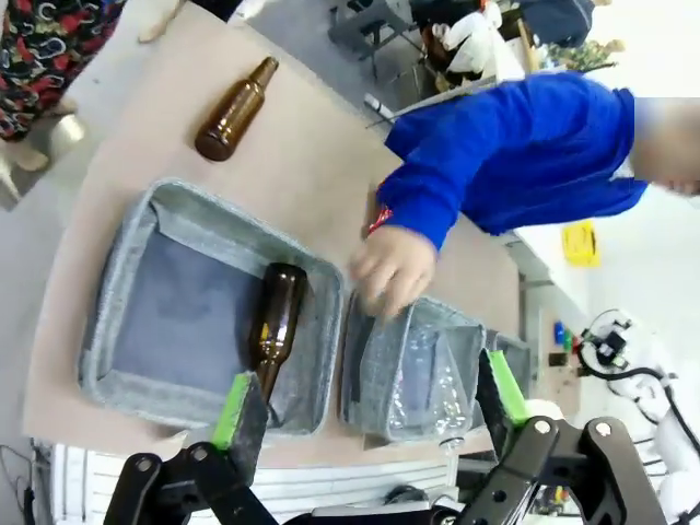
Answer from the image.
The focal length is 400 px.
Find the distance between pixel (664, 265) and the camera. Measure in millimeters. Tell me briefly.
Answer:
The image puts pixel (664, 265) at a depth of 2860 mm.
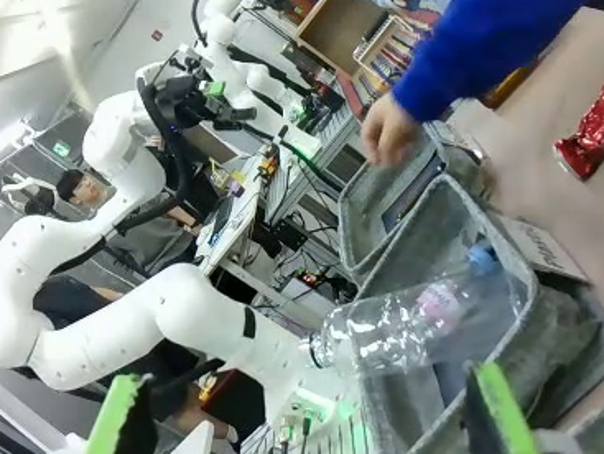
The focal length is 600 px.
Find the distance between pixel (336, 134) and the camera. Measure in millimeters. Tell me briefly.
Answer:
The image puts pixel (336, 134) at a depth of 2275 mm.
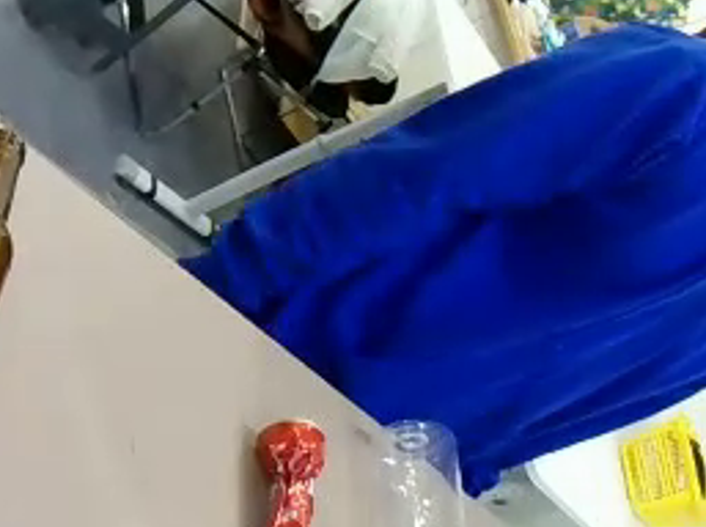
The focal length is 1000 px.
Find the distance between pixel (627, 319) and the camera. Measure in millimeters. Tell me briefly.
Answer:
The image puts pixel (627, 319) at a depth of 984 mm.
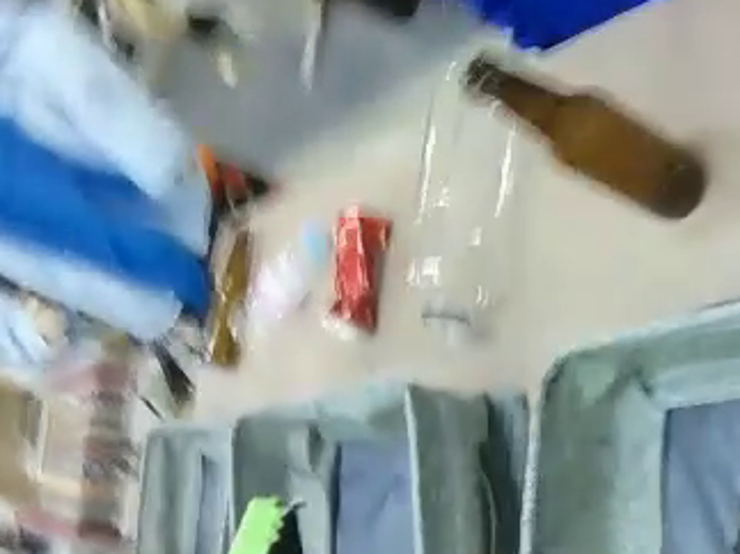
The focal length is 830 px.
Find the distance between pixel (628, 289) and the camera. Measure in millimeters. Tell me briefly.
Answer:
The image puts pixel (628, 289) at a depth of 569 mm.
